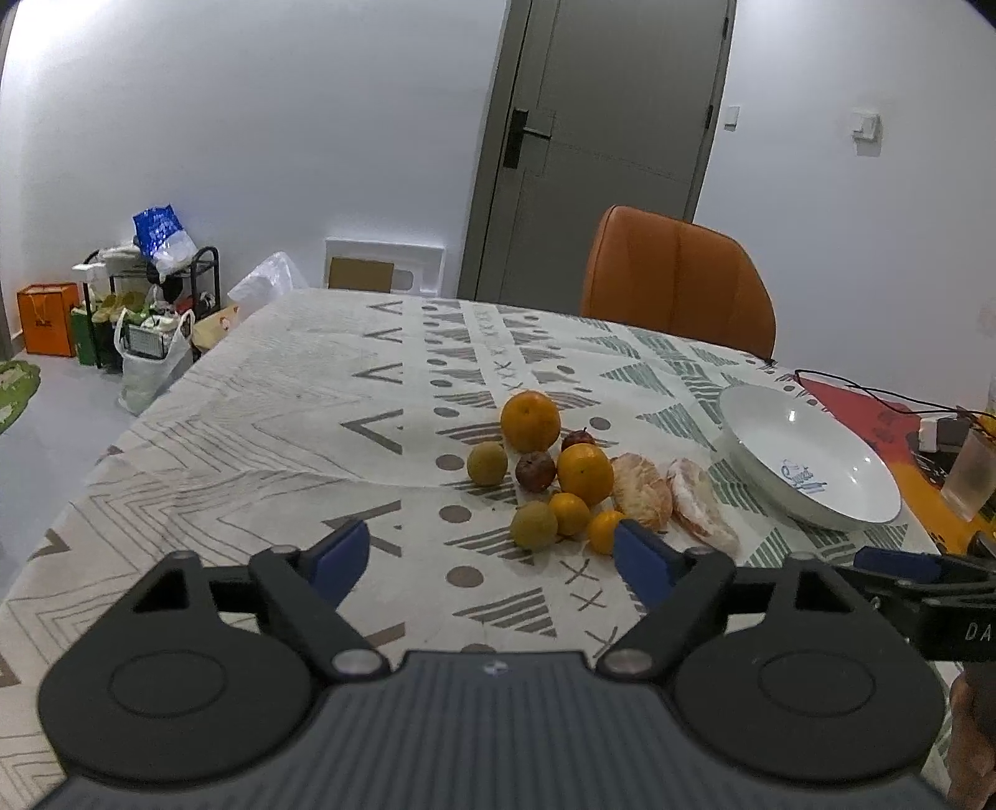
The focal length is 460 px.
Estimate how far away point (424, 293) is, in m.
1.747
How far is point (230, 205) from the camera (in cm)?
148.5
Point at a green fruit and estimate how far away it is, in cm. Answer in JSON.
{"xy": [485, 462], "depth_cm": 28.3}
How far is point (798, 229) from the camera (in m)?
1.099
